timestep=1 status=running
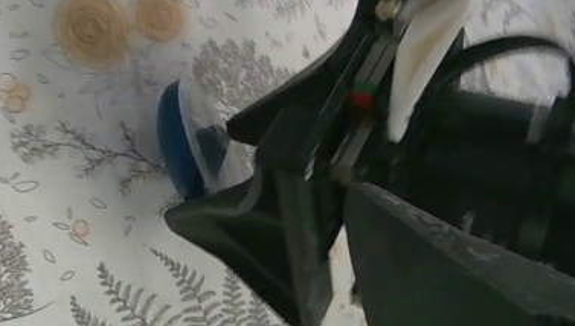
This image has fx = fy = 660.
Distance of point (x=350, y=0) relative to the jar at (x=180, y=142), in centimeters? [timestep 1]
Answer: 17.9 cm
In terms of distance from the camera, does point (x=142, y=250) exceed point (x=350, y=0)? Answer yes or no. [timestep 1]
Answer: no
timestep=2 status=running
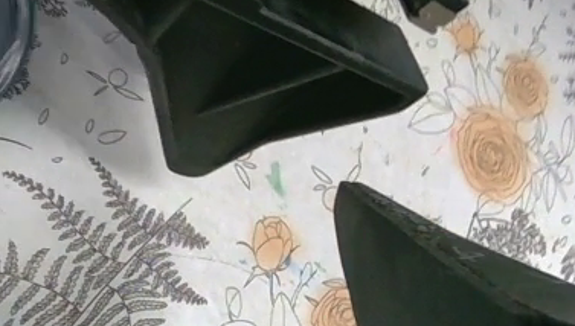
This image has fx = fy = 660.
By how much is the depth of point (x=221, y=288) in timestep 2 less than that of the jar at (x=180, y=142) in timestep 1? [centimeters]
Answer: 8.7 cm
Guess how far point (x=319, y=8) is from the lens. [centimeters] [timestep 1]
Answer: 41.1 cm
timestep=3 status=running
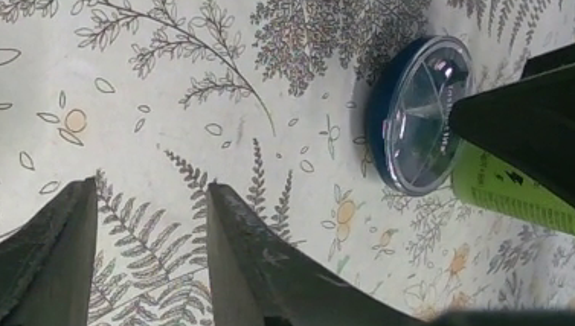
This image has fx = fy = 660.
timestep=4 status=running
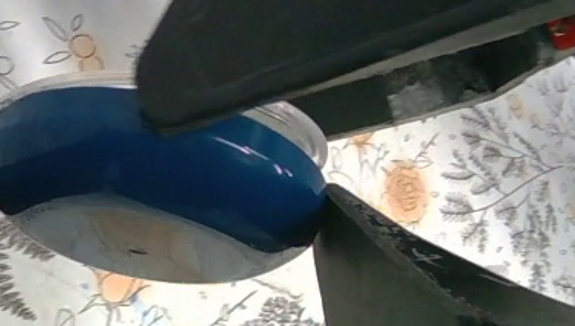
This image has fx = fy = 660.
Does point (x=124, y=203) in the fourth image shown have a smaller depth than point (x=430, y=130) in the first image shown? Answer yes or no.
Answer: yes
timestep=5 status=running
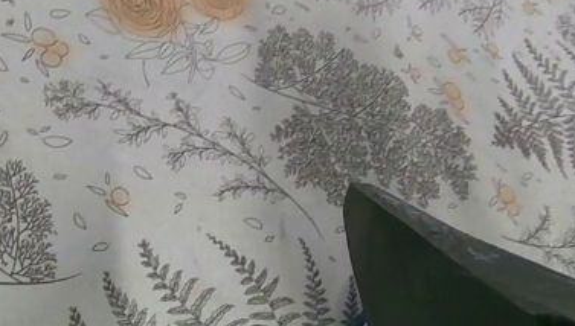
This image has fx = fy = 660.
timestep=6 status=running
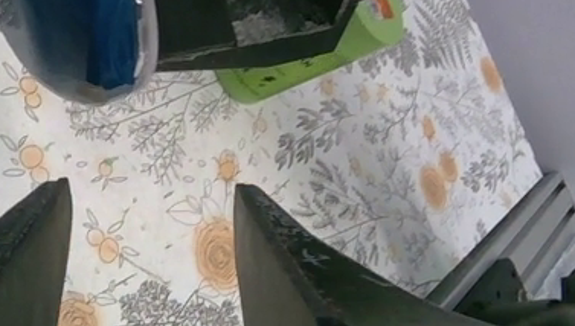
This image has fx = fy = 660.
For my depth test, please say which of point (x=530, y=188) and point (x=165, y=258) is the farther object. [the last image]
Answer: point (x=530, y=188)
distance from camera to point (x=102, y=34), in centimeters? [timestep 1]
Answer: 29.9 cm
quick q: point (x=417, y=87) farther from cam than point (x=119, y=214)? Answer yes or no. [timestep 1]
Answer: no
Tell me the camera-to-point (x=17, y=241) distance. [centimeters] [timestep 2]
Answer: 19.1 cm
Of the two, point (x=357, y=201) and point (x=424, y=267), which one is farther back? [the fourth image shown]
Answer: point (x=357, y=201)
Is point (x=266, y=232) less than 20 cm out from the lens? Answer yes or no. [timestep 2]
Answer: no
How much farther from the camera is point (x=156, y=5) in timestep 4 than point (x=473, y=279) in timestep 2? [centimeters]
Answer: 15.0 cm
